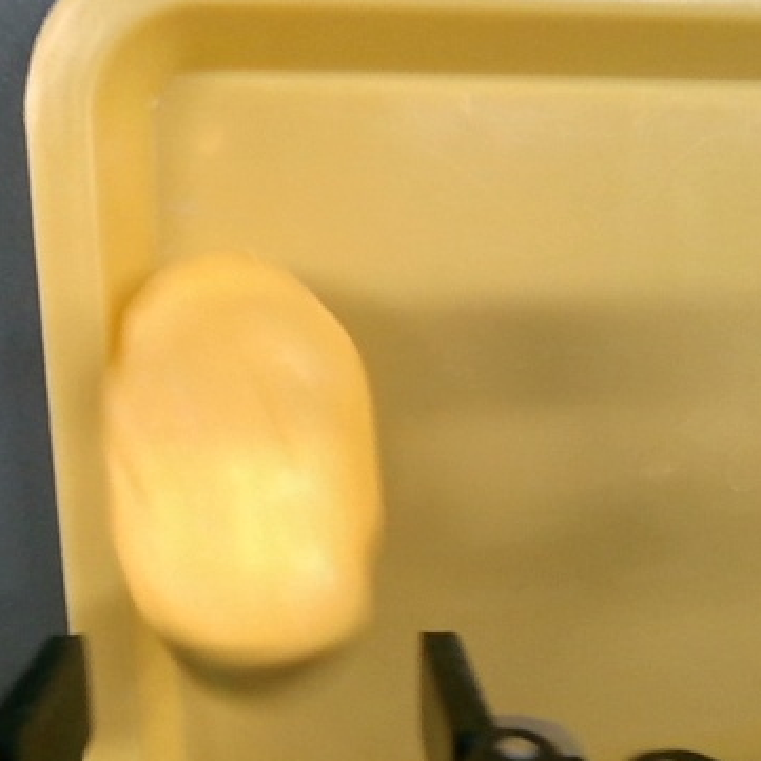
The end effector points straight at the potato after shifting 0.2 centimetres left and 5.9 centimetres up.
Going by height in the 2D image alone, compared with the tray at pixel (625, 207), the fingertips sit lower.
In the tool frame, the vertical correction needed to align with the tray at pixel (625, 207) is 10.8 centimetres up.
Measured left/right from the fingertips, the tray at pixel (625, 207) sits 9.6 centimetres right.
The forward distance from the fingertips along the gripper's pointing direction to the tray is 6.4 centimetres.
